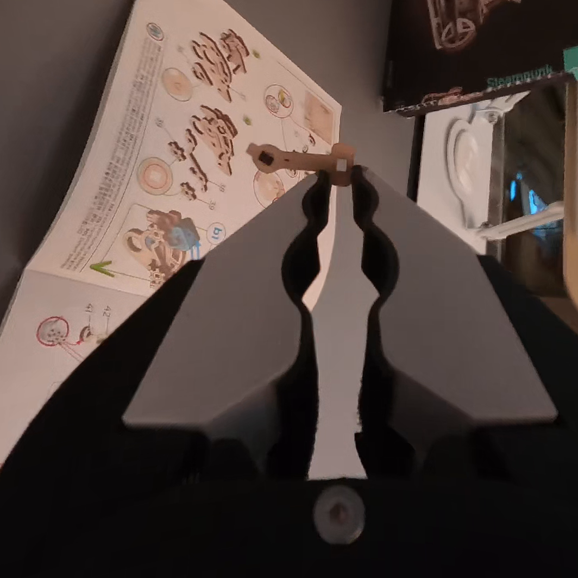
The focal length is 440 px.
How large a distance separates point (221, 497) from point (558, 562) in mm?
38

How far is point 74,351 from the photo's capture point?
0.177 m

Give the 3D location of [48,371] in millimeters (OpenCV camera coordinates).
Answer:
(-82, 25, 172)

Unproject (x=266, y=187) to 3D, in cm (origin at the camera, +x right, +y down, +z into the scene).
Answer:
(-1.1, -5.4, 22.0)

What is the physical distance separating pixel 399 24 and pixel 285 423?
13.19 inches

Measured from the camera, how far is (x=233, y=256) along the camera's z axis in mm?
99

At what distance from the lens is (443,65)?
276 mm

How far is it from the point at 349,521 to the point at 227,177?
16.9 cm

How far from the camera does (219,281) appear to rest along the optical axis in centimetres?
9.3

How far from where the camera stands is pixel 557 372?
0.069 metres

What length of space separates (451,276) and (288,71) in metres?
0.201

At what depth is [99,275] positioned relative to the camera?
179 millimetres

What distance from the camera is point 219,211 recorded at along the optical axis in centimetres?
20.0

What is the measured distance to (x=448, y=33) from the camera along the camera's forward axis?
0.899 feet

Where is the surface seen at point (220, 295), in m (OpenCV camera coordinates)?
(-0.013, 0.000, 0.090)

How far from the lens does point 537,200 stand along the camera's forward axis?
297.5 cm
